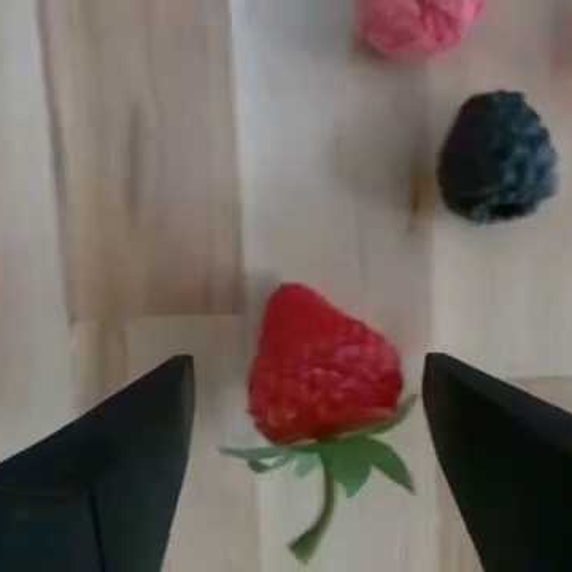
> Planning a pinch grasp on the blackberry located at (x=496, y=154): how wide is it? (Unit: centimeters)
2.2cm
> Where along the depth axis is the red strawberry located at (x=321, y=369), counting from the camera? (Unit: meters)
0.097m
